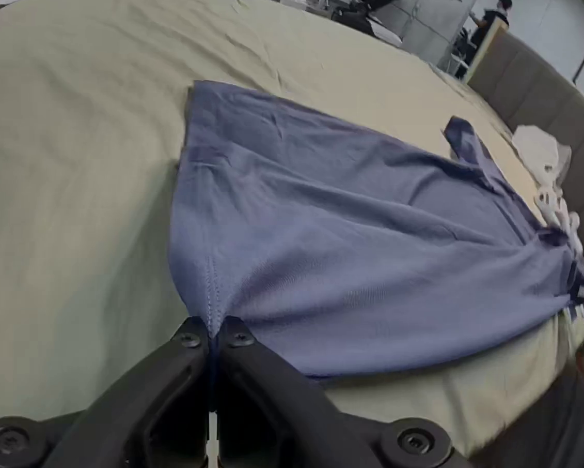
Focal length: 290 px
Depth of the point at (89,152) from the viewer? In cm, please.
19.0 cm

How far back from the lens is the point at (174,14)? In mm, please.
418 mm

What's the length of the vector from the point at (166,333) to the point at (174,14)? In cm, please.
56.2 cm

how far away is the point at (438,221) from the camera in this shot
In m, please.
0.300 m

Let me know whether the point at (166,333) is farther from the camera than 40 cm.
no

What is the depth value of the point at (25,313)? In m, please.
0.117 m

